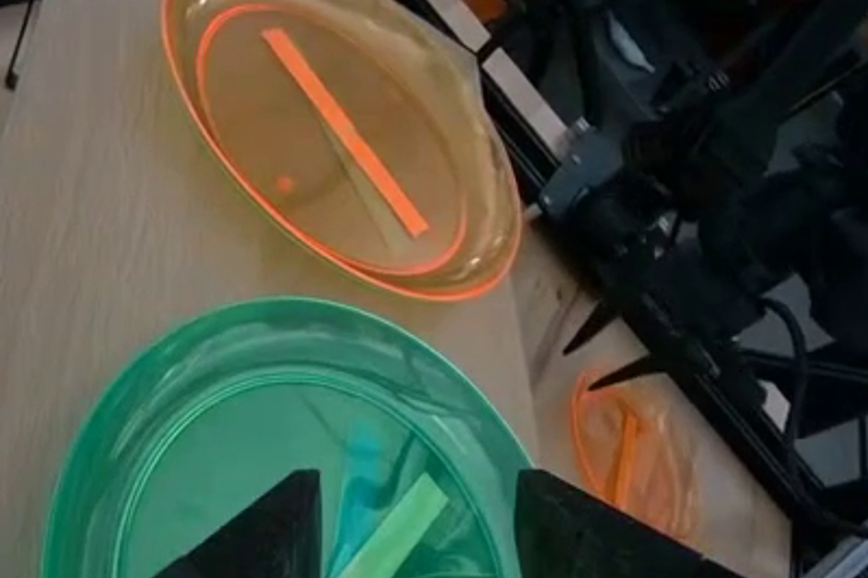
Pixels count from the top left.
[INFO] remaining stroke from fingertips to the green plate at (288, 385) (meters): 0.090
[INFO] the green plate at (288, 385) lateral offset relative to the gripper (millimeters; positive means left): +32
